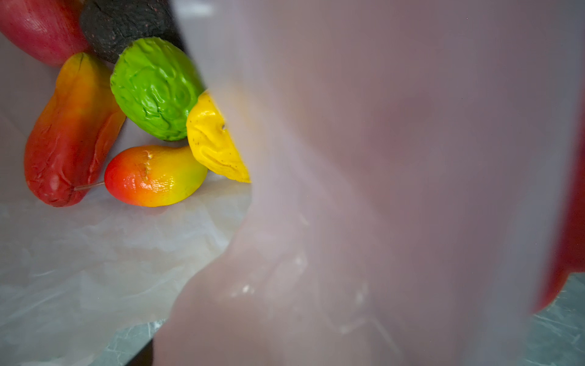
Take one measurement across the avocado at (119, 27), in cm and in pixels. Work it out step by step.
Actual size ≈ 7.2 cm
Edge pixels: (83, 34), (172, 17)
Size in the image = √((172 − 83)² + (34 − 17)²) = 91 px
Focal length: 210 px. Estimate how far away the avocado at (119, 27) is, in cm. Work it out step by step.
Distance = focal length × actual size / size in the image = 210 × 7.2 / 91 = 16.6 cm
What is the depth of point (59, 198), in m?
0.165
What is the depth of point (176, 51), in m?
0.155
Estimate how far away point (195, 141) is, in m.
0.138
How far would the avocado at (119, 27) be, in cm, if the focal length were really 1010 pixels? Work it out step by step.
Distance = focal length × actual size / size in the image = 1010 × 7.2 / 91 = 79.9 cm
